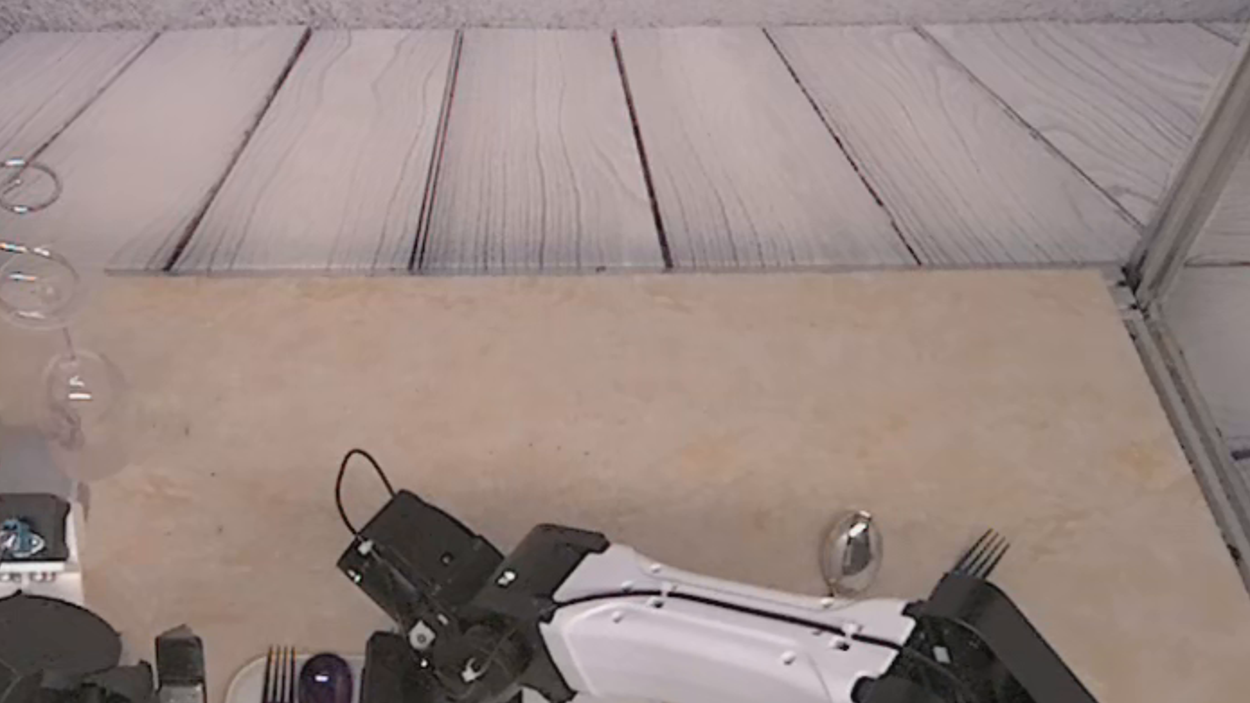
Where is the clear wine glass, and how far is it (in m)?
(94, 419), 0.957 m
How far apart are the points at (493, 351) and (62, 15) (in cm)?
44.9
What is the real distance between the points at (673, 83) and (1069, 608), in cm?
51.0
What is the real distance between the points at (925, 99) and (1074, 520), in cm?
36.3
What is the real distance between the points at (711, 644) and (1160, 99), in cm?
80.3
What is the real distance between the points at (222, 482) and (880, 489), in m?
0.529
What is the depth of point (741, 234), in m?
1.242
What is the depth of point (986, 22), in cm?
107.5
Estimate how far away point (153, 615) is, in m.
1.017
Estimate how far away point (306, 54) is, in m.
1.097
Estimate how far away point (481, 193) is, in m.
1.203
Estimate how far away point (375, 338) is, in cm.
120.0
